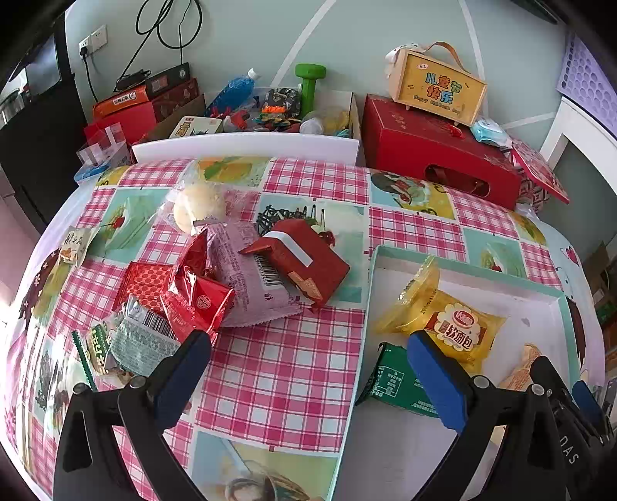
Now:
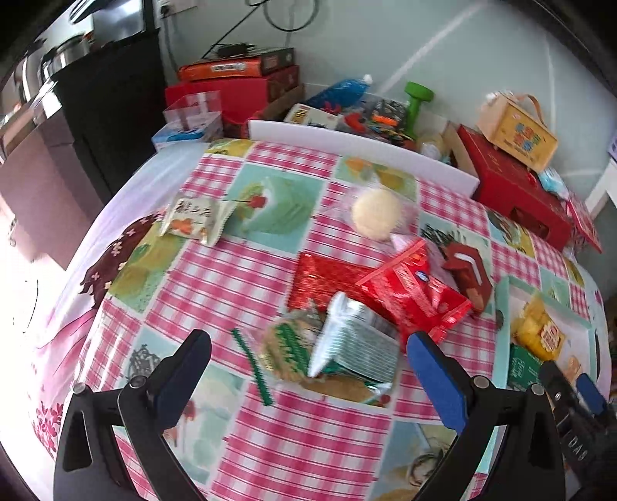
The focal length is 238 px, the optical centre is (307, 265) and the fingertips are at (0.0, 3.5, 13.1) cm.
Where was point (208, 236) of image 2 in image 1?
[79, 260]
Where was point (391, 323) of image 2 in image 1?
[168, 322]
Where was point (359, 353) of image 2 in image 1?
[130, 351]
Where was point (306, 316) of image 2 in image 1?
[114, 318]
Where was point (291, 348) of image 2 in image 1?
[100, 345]
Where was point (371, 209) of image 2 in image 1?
[182, 206]
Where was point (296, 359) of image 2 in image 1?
[103, 355]
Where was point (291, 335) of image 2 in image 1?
[102, 334]
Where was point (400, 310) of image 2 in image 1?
[170, 307]
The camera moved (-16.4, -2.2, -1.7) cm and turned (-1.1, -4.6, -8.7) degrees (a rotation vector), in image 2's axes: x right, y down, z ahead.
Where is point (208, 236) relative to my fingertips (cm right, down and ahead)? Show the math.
In image 1: (79, 260)
Lens distortion: too large to triangulate
Depth by eye ~ 23.2 cm
Right of the camera ~ -10.3 cm
Down from the camera ~ -3.0 cm
Offset = (right, down, depth) - fingertips = (-10.3, -3.0, 23.2) - (0.0, 3.5, 13.1) = (-10.3, -6.5, 10.1) cm
Would the fingertips close on that exact spot? no
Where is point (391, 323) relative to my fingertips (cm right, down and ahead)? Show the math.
In image 1: (168, 322)
Lens distortion: too large to triangulate
Depth by eye ~ 17.8 cm
Right of the camera ~ 6.7 cm
Down from the camera ~ 4.7 cm
Offset = (right, down, depth) - fingertips = (6.7, 4.7, 17.8) - (0.0, 3.5, 13.1) = (6.7, 1.2, 4.7) cm
Would the fingertips close on that exact spot? no
